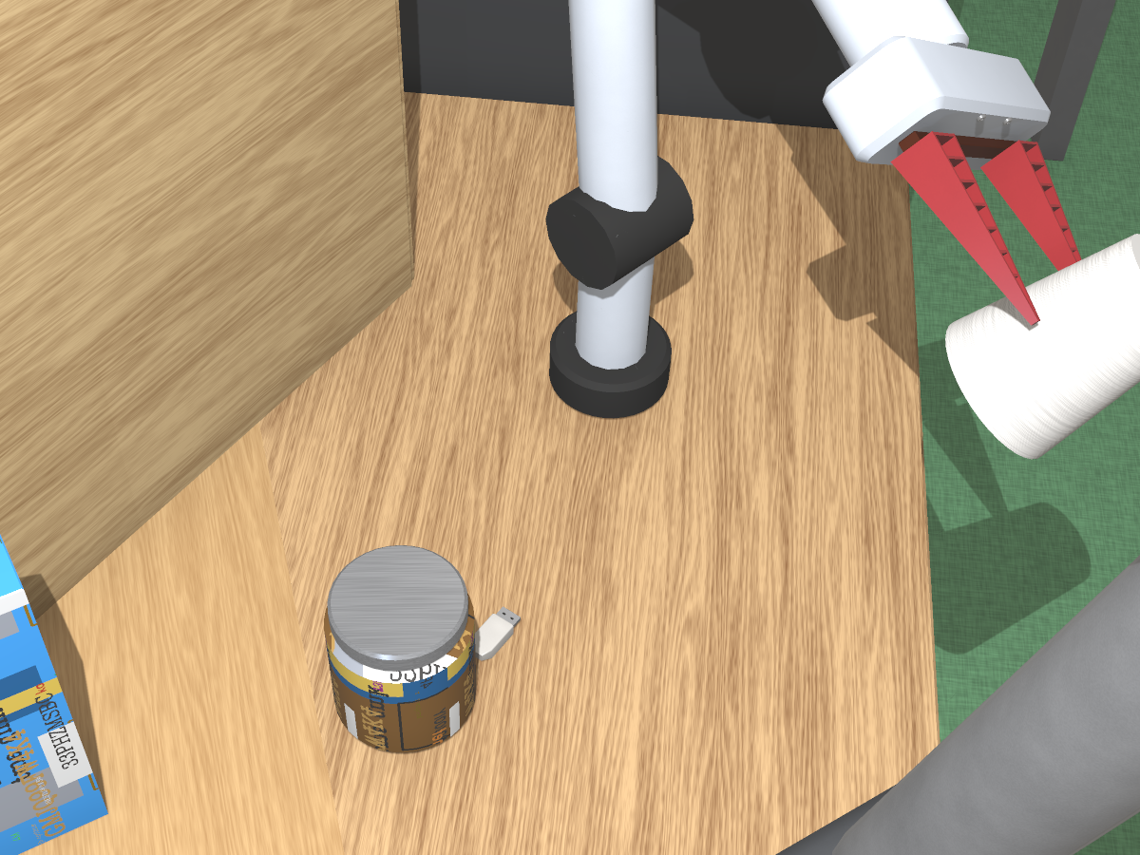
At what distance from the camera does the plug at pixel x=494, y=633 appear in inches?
40.5 inches
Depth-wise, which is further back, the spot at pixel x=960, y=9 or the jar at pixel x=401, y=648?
The spot at pixel x=960, y=9
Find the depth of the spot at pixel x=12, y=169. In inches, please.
33.0 inches
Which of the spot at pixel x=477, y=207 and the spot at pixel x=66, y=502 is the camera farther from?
The spot at pixel x=477, y=207
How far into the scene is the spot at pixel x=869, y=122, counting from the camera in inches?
31.4 inches
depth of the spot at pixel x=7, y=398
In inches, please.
36.1 inches
